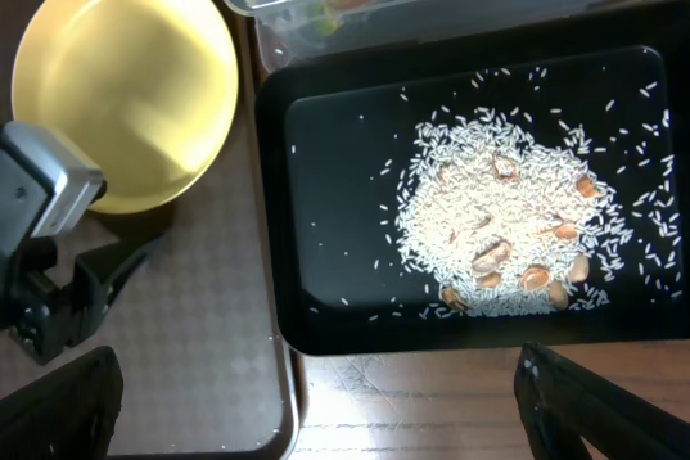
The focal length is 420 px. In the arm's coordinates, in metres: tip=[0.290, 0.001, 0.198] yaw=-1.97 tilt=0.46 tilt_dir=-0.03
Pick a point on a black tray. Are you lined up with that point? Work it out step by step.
Black tray: pixel (675, 30)
Where the gripper would land: (361, 278)
Gap right in the picture ≈ 0.183 m
Gap up in the picture ≈ 0.153 m
Picture right, in the arm's axes = (cos(yaw), sin(yaw)) = (cos(-1.97), sin(-1.97)) = (-0.389, -0.921)
Picture up, in the arm's axes = (-sin(yaw), cos(yaw)) = (0.921, -0.389)
Move = gap right × picture right + gap up × picture up = 0.183 × (-0.389, -0.921) + 0.153 × (0.921, -0.389) = (0.070, -0.228) m
New position = tip + move = (0.290, 0.001) + (0.070, -0.228) = (0.360, -0.227) m
Distance to move = √(0.070² + (-0.228)²) = 0.239 m
Lined up (within 0.02 m)? 0.239 ≥ 0.02, so no
